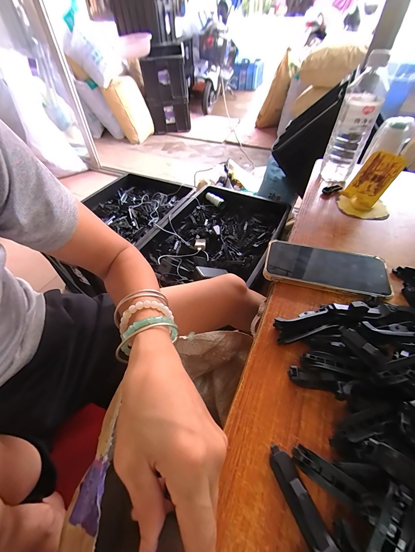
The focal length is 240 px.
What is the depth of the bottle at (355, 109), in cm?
47.3
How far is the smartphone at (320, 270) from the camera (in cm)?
34.7
